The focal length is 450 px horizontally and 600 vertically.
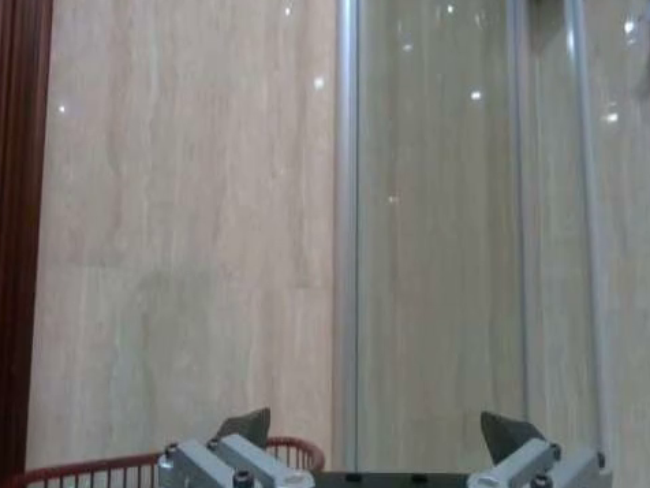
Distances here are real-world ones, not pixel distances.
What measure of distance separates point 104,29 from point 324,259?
0.45m

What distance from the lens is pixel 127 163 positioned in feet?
2.27

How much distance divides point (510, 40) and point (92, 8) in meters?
0.62

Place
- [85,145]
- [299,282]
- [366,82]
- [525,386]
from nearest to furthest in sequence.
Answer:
[525,386] < [85,145] < [299,282] < [366,82]

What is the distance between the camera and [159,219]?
0.70 metres

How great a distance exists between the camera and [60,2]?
26.50 inches

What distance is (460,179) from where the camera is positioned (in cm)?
71.2

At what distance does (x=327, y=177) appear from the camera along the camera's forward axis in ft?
2.95

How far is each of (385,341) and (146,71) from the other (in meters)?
0.52

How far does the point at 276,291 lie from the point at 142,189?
0.25 metres

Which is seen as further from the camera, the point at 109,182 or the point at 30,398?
the point at 109,182

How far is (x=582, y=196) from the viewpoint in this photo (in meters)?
0.57

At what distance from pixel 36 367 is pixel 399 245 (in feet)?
1.86

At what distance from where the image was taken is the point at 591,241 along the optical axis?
56.1cm

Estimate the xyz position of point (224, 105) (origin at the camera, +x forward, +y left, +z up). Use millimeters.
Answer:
(794, 172, 178)

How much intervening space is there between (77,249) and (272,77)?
40.8 cm

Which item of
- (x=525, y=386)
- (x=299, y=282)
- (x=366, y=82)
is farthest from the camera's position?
(x=366, y=82)

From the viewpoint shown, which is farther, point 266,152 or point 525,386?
point 266,152

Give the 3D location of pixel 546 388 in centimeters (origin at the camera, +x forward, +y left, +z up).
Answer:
(56.2, -29.5, -14.4)

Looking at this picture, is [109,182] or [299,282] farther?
[299,282]

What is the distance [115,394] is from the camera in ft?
2.07

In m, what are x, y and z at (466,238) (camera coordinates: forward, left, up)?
(0.688, -0.224, 0.006)

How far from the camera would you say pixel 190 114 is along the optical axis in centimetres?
75.7
